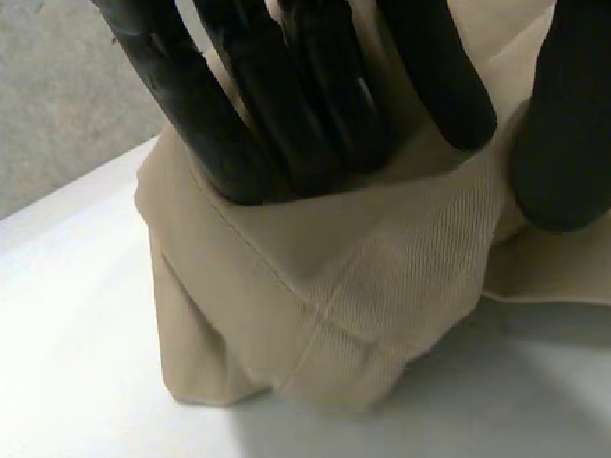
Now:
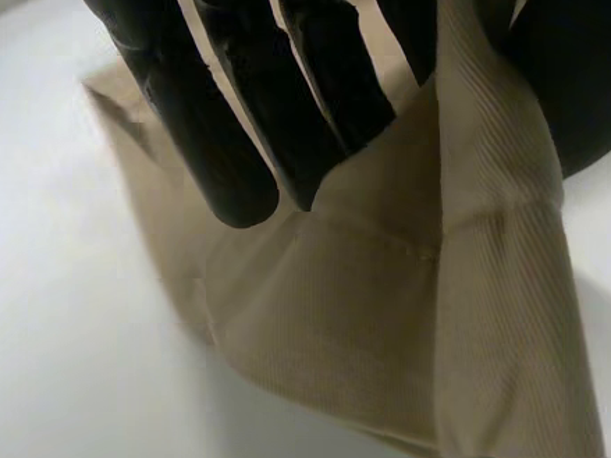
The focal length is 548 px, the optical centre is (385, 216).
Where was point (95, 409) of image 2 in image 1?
out of view
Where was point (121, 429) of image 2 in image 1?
out of view
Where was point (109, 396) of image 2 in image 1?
out of view
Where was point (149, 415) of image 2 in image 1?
out of view
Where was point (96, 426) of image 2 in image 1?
out of view
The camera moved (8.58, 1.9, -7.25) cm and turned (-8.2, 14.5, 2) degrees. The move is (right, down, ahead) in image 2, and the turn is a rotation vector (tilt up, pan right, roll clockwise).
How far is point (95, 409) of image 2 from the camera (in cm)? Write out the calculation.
Match in image 1: out of view, so can't triangulate
Depth by eye: about 28.0 cm
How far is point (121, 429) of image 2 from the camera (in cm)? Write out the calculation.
Match in image 1: out of view, so can't triangulate
Depth by eye: about 27.3 cm
